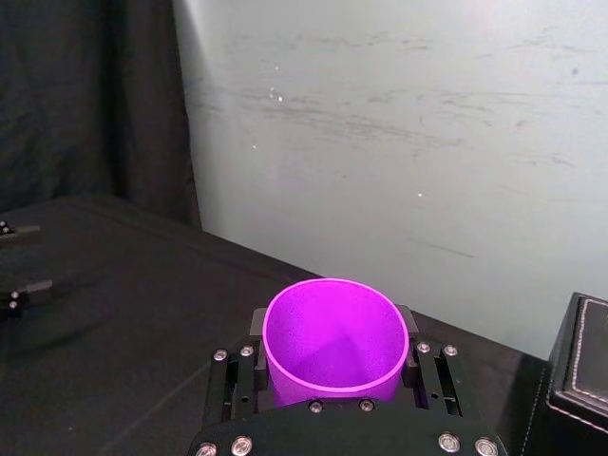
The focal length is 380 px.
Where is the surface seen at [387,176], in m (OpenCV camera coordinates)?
(0.144, -0.105, 0.680)

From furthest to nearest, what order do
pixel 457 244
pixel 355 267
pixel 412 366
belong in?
pixel 355 267, pixel 457 244, pixel 412 366

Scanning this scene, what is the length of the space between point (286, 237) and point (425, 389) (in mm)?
767

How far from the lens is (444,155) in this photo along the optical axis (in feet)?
1.980

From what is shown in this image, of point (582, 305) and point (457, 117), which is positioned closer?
point (582, 305)

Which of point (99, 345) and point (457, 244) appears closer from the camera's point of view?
point (99, 345)

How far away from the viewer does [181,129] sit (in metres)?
0.832

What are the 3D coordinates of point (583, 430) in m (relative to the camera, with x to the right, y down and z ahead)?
(0.156, 0.111, 0.209)

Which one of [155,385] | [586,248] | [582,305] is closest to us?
[582,305]

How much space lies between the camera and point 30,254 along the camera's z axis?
549mm

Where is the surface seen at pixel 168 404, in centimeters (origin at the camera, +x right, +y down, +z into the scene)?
(-11.9, 14.5, 31.7)

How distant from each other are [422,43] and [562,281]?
419mm

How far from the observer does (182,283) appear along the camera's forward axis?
483mm

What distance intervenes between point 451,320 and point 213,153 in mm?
681

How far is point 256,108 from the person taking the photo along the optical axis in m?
0.812

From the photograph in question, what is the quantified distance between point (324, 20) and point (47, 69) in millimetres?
504

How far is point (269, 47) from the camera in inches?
28.84

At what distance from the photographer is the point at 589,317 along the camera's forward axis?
27.2 cm

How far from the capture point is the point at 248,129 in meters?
0.849

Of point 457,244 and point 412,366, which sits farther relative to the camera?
point 457,244

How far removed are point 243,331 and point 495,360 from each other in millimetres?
255

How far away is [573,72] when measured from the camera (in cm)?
46.7

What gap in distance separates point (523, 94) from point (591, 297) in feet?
1.085
